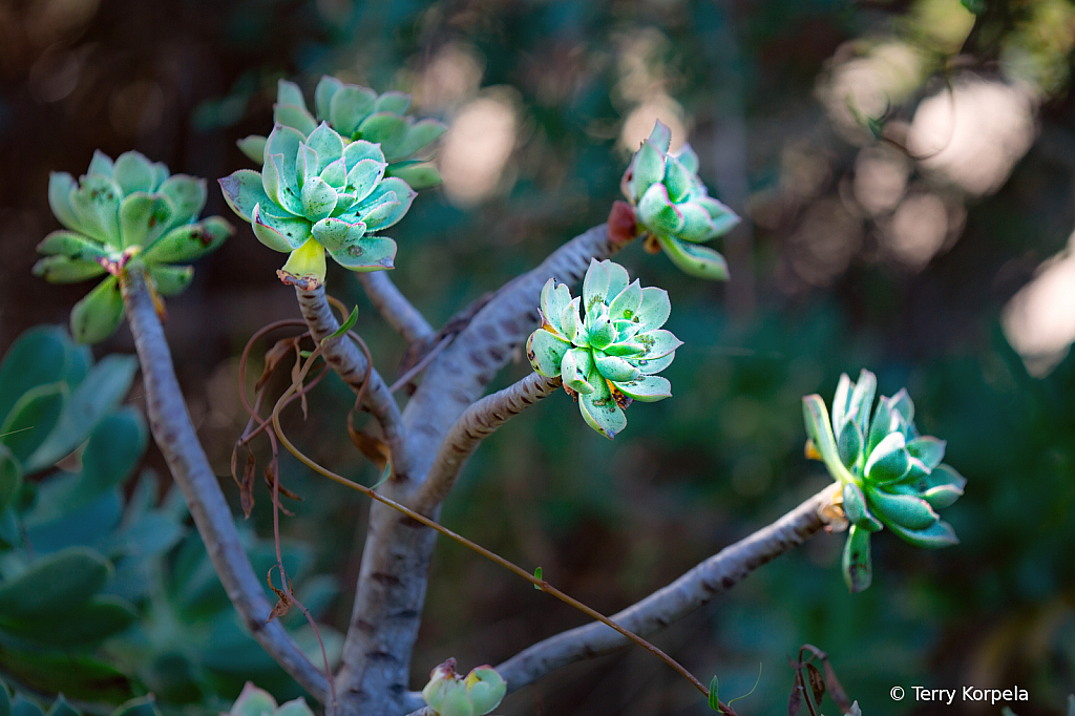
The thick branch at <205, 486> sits 0.317 meters from the camera.
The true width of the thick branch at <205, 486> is 0.012 meters.
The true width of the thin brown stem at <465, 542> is 0.002 meters.
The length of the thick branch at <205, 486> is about 0.156 meters.
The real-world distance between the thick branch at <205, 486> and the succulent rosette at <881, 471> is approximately 0.221 meters.
